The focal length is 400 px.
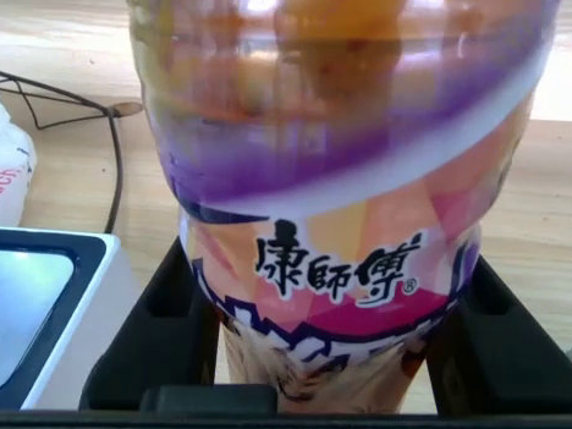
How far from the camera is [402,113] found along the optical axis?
54 millimetres

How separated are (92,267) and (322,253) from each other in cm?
15.3

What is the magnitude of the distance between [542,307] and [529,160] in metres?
0.187

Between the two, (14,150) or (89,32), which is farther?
(89,32)

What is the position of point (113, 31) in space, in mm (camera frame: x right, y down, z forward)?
(-207, -220, 474)

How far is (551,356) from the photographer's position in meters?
0.072

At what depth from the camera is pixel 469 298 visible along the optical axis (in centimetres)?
8.8

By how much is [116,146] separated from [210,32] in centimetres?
41.4

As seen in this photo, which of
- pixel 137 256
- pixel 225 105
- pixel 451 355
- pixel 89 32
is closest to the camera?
pixel 225 105

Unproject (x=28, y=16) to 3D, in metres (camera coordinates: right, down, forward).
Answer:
(-0.310, -0.239, 0.476)

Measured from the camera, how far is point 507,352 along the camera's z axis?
2.86 inches

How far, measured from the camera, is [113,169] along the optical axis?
39.7 centimetres

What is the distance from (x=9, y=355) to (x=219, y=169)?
14.9 cm

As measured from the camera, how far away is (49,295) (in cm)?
17.6

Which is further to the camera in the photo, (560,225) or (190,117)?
(560,225)

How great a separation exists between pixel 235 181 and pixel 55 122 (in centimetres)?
48.9

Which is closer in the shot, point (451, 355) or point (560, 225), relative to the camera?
point (451, 355)

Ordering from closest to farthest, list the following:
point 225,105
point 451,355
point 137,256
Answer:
point 225,105 → point 451,355 → point 137,256

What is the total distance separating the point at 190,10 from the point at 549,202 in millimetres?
364

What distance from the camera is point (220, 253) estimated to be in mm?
71

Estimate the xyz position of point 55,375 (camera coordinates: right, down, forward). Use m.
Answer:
(-0.088, 0.061, 0.151)

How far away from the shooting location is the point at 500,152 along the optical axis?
63mm

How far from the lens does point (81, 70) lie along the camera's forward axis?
510mm
